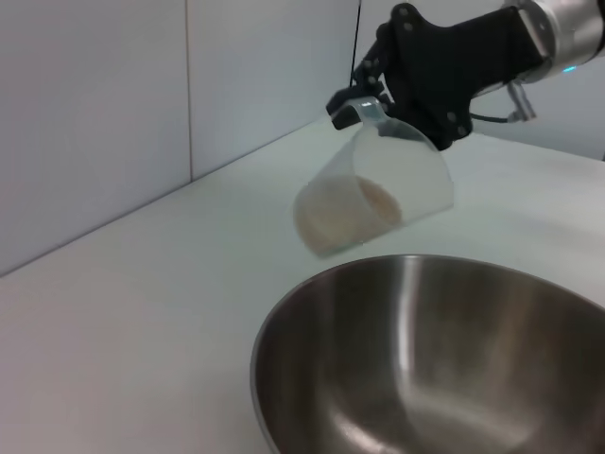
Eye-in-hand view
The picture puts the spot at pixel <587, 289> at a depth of 0.51 meters.
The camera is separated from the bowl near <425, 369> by 0.39 meters.
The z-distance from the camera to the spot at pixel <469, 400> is 0.38 meters.
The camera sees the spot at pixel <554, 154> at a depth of 0.81 meters.
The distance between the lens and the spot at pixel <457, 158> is 0.78 meters.
